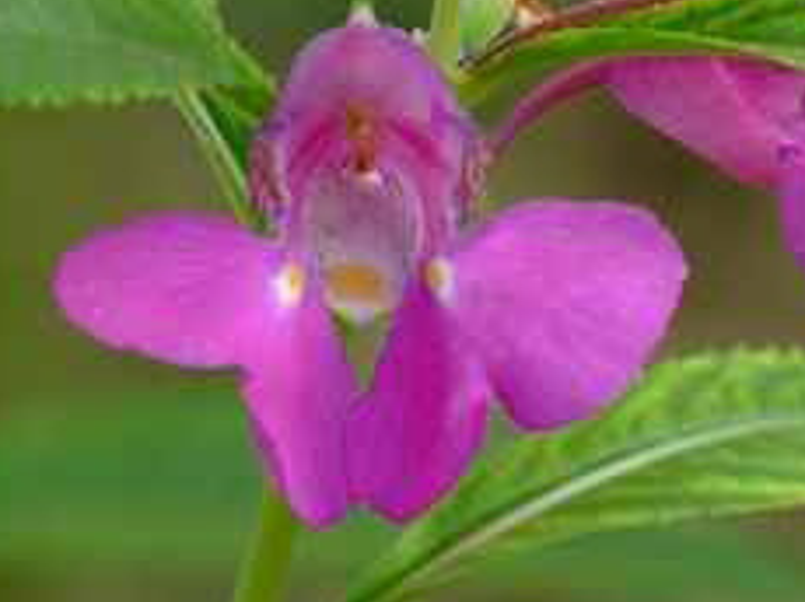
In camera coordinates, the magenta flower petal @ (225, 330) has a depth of two hundred sixty-five millimetres.
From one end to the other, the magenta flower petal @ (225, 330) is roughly nineteen millimetres.
